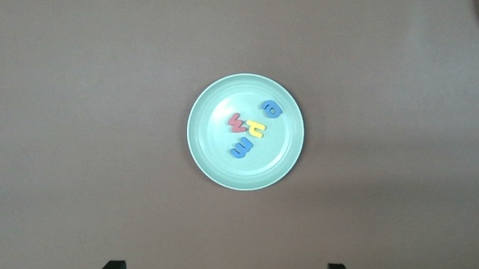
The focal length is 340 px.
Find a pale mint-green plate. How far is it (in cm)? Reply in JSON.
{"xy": [239, 169], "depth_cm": 60.4}
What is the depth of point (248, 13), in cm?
57.9
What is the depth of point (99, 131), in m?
0.61
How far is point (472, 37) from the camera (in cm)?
57.8
